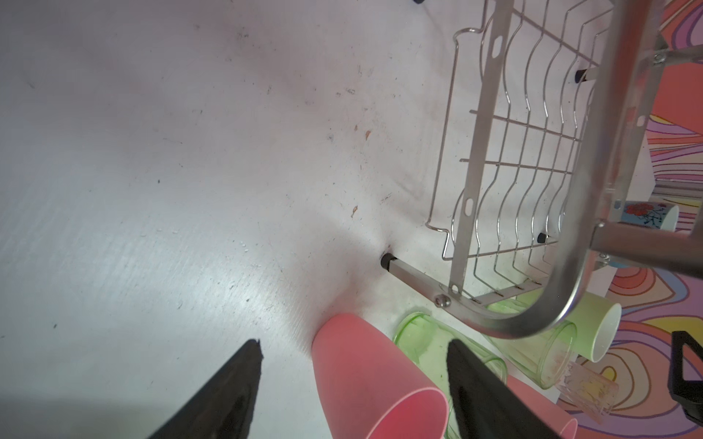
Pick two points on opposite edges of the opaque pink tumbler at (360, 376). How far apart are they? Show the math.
Actual size ~ 8.8 cm
Opposite edges: (315, 376), (426, 376)
Size in the image = 426 - 315 = 111 px
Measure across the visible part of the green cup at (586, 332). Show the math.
Actual size ~ 7.8 cm
Opposite edges: (577, 352), (604, 298)
Size in the image = sqrt((604 - 577)**2 + (352 - 298)**2) = 60 px
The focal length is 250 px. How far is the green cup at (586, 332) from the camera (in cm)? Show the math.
Depth = focal length * actual size / size in the image = 250 * 7.8 / 60 = 32.5 cm
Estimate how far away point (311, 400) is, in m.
0.246
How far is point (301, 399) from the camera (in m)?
0.240
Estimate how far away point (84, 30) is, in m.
0.125
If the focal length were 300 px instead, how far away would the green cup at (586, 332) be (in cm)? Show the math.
Depth = focal length * actual size / size in the image = 300 * 7.8 / 60 = 39.0 cm
